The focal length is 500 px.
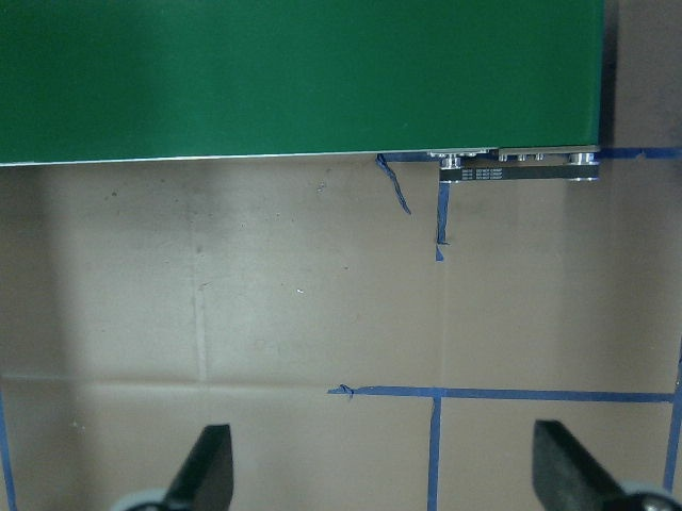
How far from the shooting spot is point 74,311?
529 mm

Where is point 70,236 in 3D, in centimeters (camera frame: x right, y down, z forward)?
(-28.3, -1.9, 51.4)

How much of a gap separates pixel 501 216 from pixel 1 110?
0.458 metres

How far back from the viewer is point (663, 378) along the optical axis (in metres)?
0.486

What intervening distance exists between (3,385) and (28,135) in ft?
0.983

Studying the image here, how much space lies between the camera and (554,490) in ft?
0.427

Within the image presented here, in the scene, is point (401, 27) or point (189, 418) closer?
point (401, 27)

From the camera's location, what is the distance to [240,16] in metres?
0.397

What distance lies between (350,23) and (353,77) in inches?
1.59

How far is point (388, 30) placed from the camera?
1.275 ft

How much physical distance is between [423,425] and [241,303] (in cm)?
22.8

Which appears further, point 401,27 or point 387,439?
point 387,439

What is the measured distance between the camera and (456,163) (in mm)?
418

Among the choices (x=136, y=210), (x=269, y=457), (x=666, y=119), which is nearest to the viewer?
(x=666, y=119)

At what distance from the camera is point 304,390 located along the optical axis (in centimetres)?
52.1

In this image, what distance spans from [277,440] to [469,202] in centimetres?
32.0

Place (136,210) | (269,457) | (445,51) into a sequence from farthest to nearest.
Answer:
(269,457), (136,210), (445,51)

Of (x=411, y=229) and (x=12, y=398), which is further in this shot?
(x=12, y=398)

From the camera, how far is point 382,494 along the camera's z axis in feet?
1.752

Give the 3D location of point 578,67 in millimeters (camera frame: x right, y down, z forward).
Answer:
(181, -145, 380)

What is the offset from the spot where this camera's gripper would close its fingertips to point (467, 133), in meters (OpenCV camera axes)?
(0.087, -0.155, 0.234)

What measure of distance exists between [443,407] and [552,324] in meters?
0.137

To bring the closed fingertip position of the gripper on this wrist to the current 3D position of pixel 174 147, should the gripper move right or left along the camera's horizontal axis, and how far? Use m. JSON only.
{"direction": "left", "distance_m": 0.154}

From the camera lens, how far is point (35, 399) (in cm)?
55.2

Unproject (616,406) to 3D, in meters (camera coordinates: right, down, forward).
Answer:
(0.274, 0.151, 0.495)

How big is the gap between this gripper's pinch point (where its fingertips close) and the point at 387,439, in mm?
389

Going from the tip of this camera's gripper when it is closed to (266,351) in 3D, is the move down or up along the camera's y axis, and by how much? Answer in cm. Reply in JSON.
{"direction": "down", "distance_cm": 4.3}
